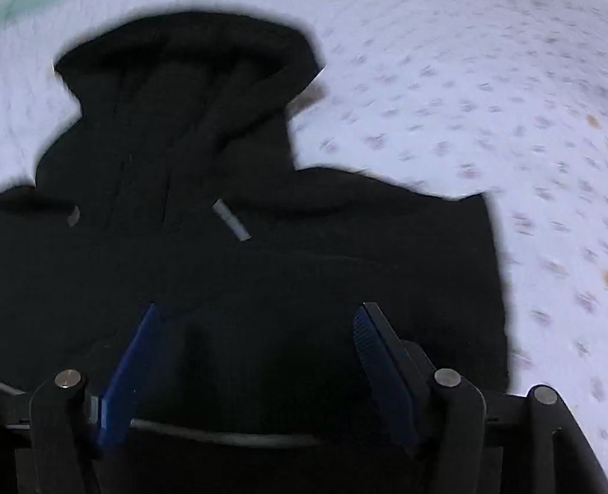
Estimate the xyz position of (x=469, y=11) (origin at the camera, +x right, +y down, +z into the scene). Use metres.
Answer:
(0.285, -0.367, 0.446)

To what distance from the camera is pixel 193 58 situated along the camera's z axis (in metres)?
0.314

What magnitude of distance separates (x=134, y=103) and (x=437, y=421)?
337 millimetres

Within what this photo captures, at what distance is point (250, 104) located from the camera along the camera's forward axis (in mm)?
292

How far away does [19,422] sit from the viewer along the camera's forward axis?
56 mm

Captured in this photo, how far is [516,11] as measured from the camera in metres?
0.447

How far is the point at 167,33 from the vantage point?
11.64 inches

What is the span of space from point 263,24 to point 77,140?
215 mm

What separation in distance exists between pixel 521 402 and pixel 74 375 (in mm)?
112

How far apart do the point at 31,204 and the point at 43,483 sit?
0.261 meters

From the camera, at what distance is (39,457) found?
46 millimetres

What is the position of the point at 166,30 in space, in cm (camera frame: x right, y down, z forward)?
(-13.3, -21.7, 29.5)

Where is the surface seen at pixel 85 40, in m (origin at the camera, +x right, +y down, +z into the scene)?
(-0.229, -0.221, 0.285)

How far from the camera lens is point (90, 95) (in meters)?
0.282

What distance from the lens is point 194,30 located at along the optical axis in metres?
0.298

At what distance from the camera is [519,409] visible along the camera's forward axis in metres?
0.072
